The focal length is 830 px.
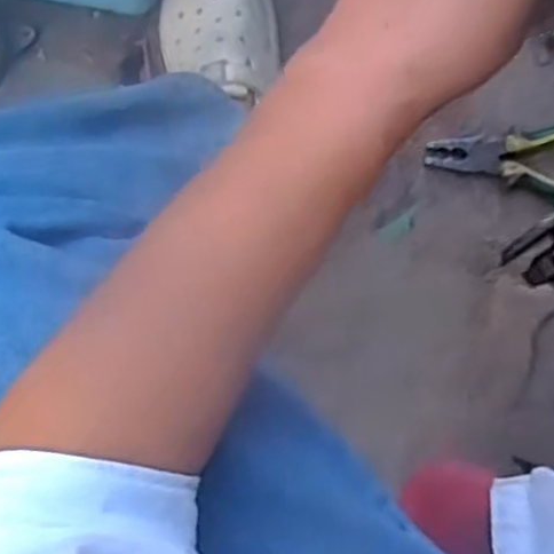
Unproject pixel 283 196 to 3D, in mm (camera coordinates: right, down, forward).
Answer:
(2, -28, 284)

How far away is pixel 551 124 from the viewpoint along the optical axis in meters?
0.768

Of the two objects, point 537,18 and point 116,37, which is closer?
point 537,18

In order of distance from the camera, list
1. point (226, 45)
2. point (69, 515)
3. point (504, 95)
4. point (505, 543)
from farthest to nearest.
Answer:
point (504, 95) > point (226, 45) > point (505, 543) > point (69, 515)

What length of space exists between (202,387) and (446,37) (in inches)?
5.94

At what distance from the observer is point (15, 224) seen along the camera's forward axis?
1.054 ft

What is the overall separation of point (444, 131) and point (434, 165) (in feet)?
0.104

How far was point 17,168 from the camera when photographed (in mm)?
363

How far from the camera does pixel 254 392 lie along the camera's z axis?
376mm

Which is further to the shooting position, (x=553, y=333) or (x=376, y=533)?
(x=553, y=333)

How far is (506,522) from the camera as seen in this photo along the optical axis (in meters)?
0.529

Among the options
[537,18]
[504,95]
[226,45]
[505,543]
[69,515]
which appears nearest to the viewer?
[69,515]

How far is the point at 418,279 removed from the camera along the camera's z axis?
2.509 ft

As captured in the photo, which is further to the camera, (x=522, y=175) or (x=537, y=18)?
(x=522, y=175)

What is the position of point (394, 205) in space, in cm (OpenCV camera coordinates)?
(10.6, -6.6, 76.9)

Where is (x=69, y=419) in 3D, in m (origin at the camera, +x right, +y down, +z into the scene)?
(-0.069, 0.047, 0.272)

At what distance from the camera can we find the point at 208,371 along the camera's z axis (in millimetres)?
281

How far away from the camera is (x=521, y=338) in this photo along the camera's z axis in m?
0.759

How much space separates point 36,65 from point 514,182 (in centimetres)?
45.1

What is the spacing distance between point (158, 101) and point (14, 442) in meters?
0.335

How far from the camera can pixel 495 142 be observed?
0.750 meters

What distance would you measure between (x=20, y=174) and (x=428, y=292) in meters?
0.479

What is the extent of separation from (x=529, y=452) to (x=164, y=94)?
44.8 centimetres
